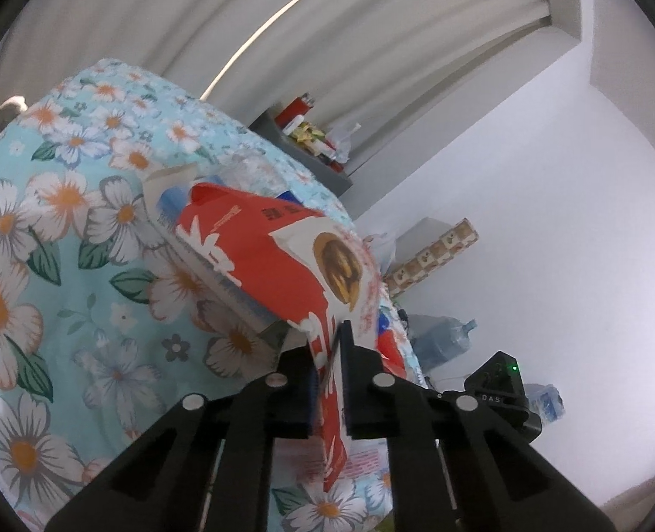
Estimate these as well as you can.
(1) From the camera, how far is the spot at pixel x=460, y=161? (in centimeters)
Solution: approximately 139.3 centimeters
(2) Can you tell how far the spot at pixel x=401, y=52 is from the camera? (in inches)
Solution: approximately 40.6 inches
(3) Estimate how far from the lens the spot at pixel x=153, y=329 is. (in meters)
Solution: approximately 0.131 meters
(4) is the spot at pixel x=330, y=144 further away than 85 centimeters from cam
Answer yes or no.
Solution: yes
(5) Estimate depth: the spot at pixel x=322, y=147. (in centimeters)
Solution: approximately 118.9 centimeters
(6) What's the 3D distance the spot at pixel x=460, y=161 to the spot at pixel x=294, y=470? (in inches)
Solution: approximately 66.4 inches
